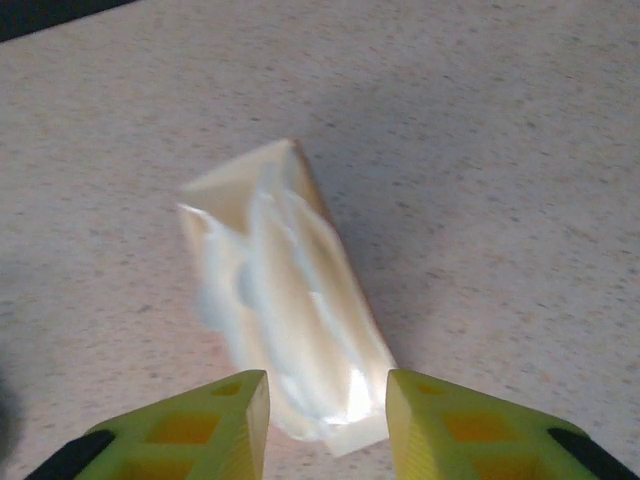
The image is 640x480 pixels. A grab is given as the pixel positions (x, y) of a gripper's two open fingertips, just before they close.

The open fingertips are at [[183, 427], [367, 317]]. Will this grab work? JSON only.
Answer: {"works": false, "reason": "slips"}

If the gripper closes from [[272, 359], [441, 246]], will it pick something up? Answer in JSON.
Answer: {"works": false, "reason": "slips"}

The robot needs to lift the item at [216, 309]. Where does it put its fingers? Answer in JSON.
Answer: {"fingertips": [[206, 357], [364, 226]]}

